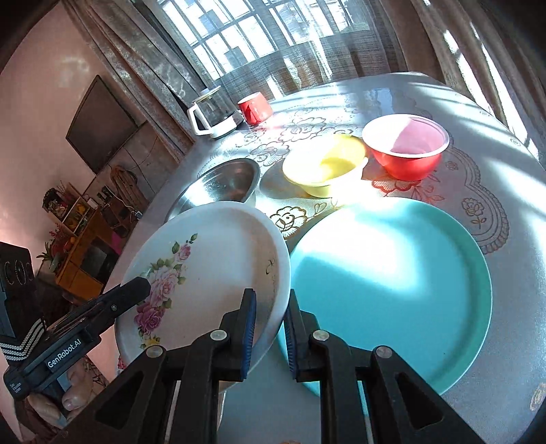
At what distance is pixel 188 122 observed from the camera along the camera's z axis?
95.0cm

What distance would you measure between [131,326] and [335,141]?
0.330 metres

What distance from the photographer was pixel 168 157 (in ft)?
4.552

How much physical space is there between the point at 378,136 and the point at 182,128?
1150mm

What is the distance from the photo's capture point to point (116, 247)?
2.204 meters

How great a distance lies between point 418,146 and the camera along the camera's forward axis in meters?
0.217

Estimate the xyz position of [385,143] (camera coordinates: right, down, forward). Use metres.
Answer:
(0.165, -0.135, 0.242)

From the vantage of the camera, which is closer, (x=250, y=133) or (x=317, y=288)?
(x=317, y=288)

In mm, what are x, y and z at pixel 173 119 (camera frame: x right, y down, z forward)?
(-579, -720, 1029)

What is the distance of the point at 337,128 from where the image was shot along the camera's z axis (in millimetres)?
361

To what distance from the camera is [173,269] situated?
6.56 inches

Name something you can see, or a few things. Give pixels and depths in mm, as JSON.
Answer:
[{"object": "yellow bowl", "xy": [324, 167], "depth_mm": 297}, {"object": "red bowl", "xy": [406, 147], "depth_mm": 236}, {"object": "teal plate", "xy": [410, 273], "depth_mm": 154}]

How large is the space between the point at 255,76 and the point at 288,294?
1120 millimetres

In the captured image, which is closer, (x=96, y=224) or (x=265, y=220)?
(x=265, y=220)

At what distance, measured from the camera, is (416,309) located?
13.4 cm

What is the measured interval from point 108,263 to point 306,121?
3107mm

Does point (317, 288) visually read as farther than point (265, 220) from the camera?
Yes

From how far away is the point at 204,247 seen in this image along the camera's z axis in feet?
0.547
